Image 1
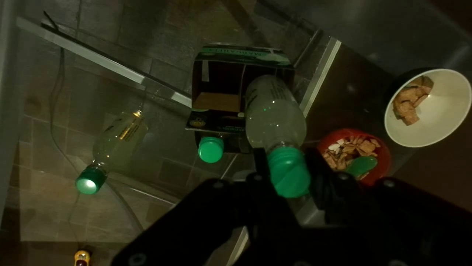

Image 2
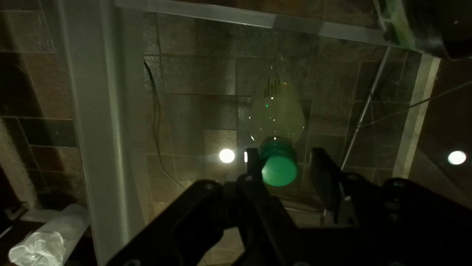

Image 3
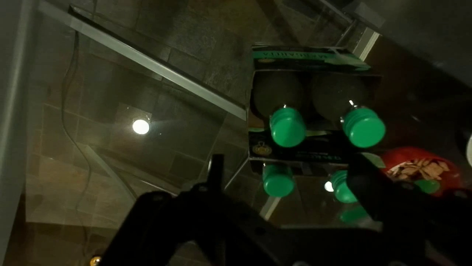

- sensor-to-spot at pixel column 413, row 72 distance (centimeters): 37
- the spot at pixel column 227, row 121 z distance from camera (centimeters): 40
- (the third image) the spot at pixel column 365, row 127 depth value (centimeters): 20
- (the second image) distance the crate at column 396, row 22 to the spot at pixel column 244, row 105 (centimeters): 19
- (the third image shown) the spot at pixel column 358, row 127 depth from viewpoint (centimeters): 20
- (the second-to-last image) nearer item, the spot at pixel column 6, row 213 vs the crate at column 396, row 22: crate at column 396, row 22
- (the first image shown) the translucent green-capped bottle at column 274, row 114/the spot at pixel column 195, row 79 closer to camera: translucent green-capped bottle at column 274, row 114
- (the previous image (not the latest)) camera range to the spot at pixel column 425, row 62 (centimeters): 30
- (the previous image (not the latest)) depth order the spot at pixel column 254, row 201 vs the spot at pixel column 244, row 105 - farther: spot at pixel column 244, row 105
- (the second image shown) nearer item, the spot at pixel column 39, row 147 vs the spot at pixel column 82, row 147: spot at pixel column 82, row 147
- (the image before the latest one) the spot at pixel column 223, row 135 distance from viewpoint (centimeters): 38
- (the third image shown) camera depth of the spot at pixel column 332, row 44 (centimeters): 106
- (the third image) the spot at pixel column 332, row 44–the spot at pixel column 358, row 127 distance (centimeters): 97
